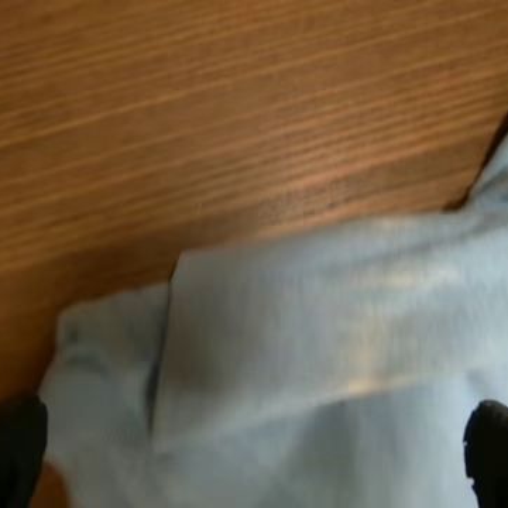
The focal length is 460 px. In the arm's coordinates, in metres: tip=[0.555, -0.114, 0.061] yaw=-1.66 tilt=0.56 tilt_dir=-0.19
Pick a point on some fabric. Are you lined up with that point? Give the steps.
Fabric: pixel (268, 383)
Spot straight below the gripper: (246, 382)
Gap right in the picture ~ 0.007 m
Gap up in the picture ~ 0.000 m
Picture right, in the arm's axes = (cos(yaw), sin(yaw)) = (cos(-1.66), sin(-1.66)) = (-0.089, -0.996)
Picture up, in the arm's axes = (-sin(yaw), cos(yaw)) = (0.996, -0.089)
Move = gap right * picture right + gap up * picture up = 0.007 * (-0.089, -0.996) + 0.000 * (0.996, -0.089) = (-0.001, -0.007) m
Target = tip + move = (0.555, -0.114) + (-0.001, -0.007) = (0.554, -0.121) m
Distance to move = sqrt((-0.001)**2 + (-0.007)**2) = 0.007 m
Lined up (within 0.02 m)? 0.007 < 0.02, so yes
